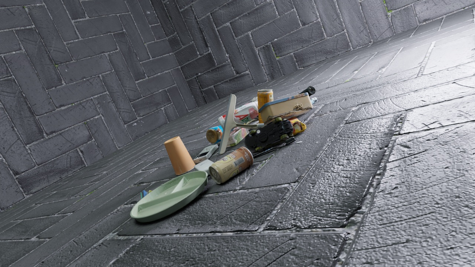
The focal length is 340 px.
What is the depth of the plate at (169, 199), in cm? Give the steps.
Opposite edges: (133, 218), (207, 174)
Actual span parallel to the image plane ≈ 23.5 cm
Span in the image = sqrt((207 - 133)^2 + (218 - 174)^2) = 86 px
Distance from the camera = focal length * actual span / span in the image = 340 * 23.5 / 86 = 92.9 cm
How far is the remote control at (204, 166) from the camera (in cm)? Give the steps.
Opposite edges: (194, 166), (209, 172)
Actual span parallel to the image plane ≈ 5.3 cm
Span in the image = sqrt((209 - 194)^2 + (172 - 166)^2) = 16 px
Distance from the camera = focal length * actual span / span in the image = 340 * 5.3 / 16 = 112.6 cm
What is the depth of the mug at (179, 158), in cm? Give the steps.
Opposite edges: (170, 138), (187, 172)
Actual span parallel to the image plane ≈ 13.3 cm
Span in the image = sqrt((187 - 170)^2 + (172 - 138)^2) = 38 px
Distance from the camera = focal length * actual span / span in the image = 340 * 13.3 / 38 = 119.0 cm
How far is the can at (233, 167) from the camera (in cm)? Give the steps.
Opposite edges: (211, 177), (251, 152)
Actual span parallel to the image plane ≈ 12.7 cm
Span in the image = sqrt((251 - 211)^2 + (177 - 152)^2) = 47 px
Distance from the camera = focal length * actual span / span in the image = 340 * 12.7 / 47 = 91.9 cm
